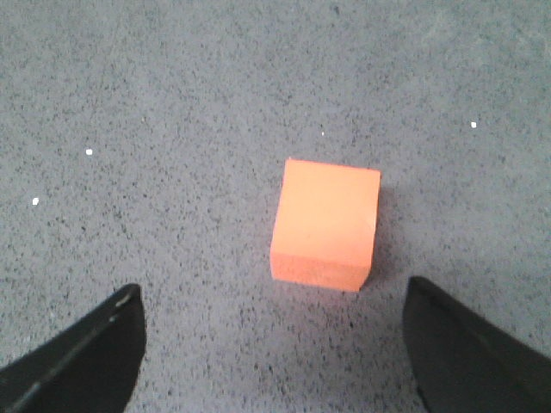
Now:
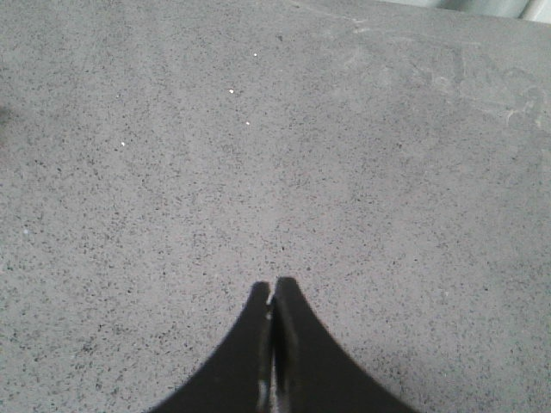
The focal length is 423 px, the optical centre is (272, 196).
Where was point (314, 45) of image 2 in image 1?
[380, 16]
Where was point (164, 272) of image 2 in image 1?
[208, 365]
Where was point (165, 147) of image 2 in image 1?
[201, 188]
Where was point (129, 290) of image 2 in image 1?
[170, 391]
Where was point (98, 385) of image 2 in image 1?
out of view
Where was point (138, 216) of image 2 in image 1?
[174, 288]
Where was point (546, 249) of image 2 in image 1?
out of view
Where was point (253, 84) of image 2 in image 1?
[303, 86]
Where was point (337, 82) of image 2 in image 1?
[413, 69]
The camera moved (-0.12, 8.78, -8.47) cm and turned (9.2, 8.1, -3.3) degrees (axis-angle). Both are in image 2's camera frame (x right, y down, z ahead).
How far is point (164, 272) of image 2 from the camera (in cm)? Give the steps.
Match in image 1: (208, 365)
Lens distortion: small
Without the rotation = (208, 365) rotated by (-9.2, -8.1, 3.3) degrees = (124, 452)
Disparity in y = 452 − 272 = 180 px
Pixels from centre = 452 − 196 = 256 px
Depth = (focal length × move down − pixels from centre × move ahead) / disparity = (423 × 8.78 − 256 × (-8.47)) / 180 = (3713.94 − (-2168.32)) / 180 = 5882.26 / 180 = 32.7 cm
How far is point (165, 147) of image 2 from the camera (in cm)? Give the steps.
Match in image 1: (201, 188)
Lens distortion: small
Without the rotation = (201, 188) rotated by (-9.2, -8.1, 3.3) degrees = (135, 251)
Disparity in y = 251 − 147 = 104 px
Pixels from centre = 251 − 196 = 55 px
Depth = (focal length × move down − pixels from centre × move ahead) / disparity = (423 × 8.78 − 55 × (-8.47)) / 104 = (3713.94 − (-465.85)) / 104 = 4179.79 / 104 = 40.2 cm
